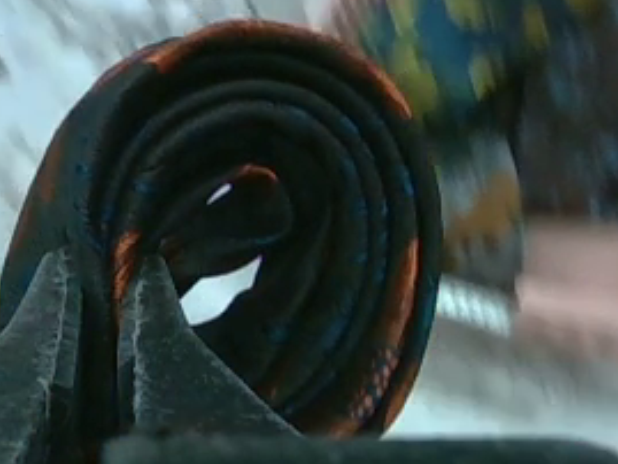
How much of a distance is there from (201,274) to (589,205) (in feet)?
1.202

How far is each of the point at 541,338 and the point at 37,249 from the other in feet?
1.216

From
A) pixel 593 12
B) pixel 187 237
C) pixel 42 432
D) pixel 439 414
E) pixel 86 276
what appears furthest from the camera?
pixel 593 12

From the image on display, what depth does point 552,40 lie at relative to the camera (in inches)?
20.95

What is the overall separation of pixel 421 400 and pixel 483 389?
0.031m

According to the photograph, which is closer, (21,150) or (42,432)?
(42,432)

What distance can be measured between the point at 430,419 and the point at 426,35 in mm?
199

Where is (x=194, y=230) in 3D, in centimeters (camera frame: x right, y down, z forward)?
(-2.0, 0.0, 16.0)

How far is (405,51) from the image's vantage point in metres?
0.488

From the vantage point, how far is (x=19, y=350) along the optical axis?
0.096 m

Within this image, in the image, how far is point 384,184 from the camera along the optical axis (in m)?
0.164

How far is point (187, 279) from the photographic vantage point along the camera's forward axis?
16.2cm

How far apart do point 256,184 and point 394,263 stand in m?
0.028

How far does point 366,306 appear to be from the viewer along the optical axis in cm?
16.1

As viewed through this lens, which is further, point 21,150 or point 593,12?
point 21,150

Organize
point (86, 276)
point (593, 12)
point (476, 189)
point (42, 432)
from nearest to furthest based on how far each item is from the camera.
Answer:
point (42, 432), point (86, 276), point (476, 189), point (593, 12)

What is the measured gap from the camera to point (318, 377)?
15.9 centimetres

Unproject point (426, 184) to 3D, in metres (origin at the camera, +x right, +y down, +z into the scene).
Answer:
(0.020, -0.009, 0.166)

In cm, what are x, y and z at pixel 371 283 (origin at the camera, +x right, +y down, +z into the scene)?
(1.0, 0.9, 16.2)

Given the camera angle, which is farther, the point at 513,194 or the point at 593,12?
the point at 593,12

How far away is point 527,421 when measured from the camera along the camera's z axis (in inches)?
18.63

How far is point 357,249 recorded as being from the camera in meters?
0.161

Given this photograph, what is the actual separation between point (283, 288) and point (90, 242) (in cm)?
4.2
